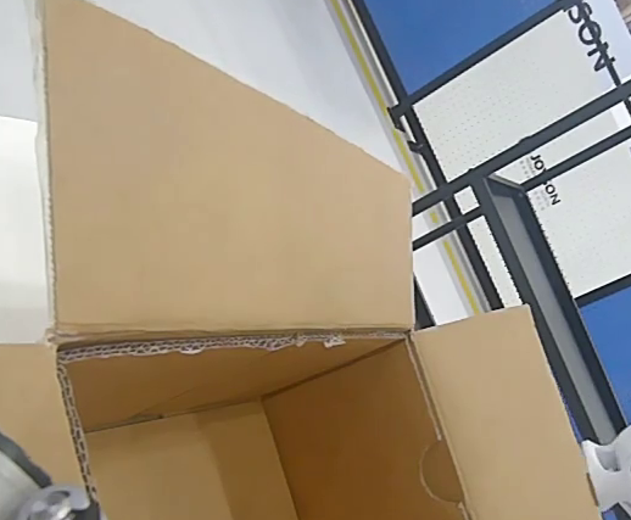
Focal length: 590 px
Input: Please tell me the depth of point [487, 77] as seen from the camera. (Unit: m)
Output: Around 3.280 m.
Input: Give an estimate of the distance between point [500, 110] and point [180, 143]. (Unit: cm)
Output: I'd say 326.4 cm.
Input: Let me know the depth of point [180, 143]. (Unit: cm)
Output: 26.6 cm or so.
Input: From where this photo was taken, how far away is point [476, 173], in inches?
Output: Looks like 40.7 in.
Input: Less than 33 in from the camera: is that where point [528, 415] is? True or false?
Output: True.
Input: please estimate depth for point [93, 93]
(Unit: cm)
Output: Roughly 23.5 cm.
